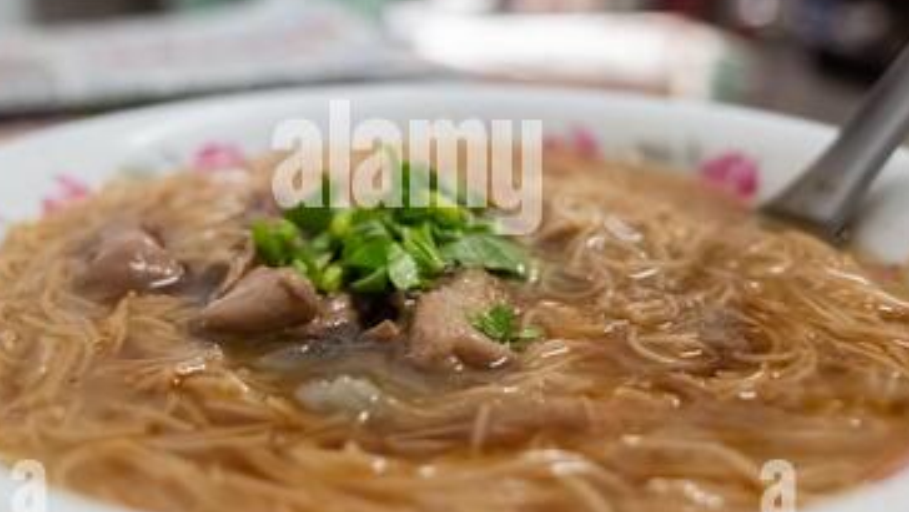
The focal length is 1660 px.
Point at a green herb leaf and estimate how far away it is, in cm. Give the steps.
Position in the image: (503, 325)
Edges: (473, 315), (540, 335)
Size in pixels = √((540 - 473)² + (335 - 315)²) = 70 px
True size ≈ 1.1 cm
Depth = focal length × true size / size in pixels = 1660 × 1.1 / 70 = 26.1 cm
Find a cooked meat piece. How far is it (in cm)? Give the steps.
Position in the image: (263, 303)
Edges: (198, 320), (315, 290)
Size in pixels = √((315 - 198)² + (320 - 290)²) = 121 px
True size ≈ 1.9 cm
Depth = focal length × true size / size in pixels = 1660 × 1.9 / 121 = 26.1 cm
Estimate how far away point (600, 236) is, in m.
0.31
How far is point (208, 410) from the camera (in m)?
0.25
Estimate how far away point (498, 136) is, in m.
0.36
